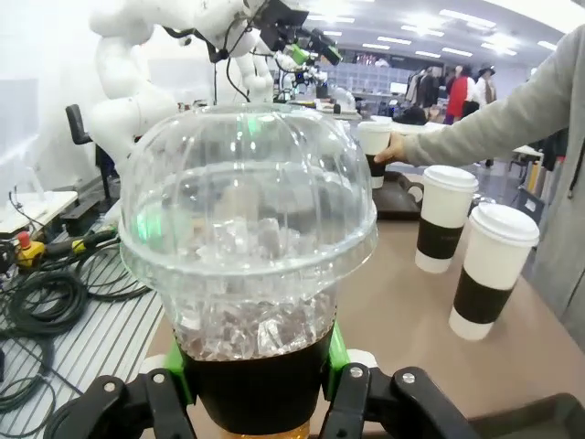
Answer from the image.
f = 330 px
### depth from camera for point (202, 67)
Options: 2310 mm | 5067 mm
2310 mm

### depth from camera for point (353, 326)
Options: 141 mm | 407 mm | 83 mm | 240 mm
407 mm

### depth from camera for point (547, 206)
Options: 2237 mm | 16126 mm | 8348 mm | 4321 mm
2237 mm

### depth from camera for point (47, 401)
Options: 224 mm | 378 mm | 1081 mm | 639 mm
378 mm

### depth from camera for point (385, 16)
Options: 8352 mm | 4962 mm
4962 mm

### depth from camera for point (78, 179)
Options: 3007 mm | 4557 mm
3007 mm

